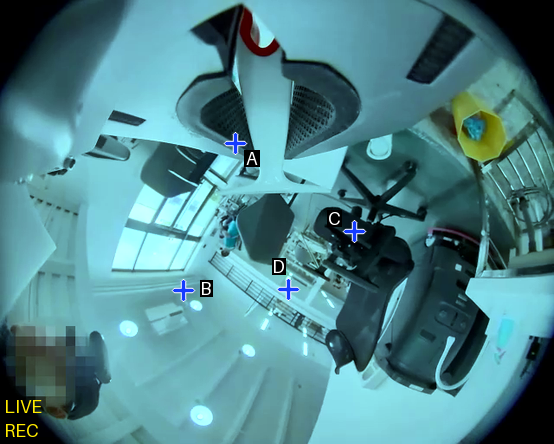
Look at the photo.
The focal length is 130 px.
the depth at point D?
5.37 meters

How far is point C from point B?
6.93 meters

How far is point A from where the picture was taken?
0.08 meters

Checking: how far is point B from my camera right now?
4.90 meters

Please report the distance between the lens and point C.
0.51 meters

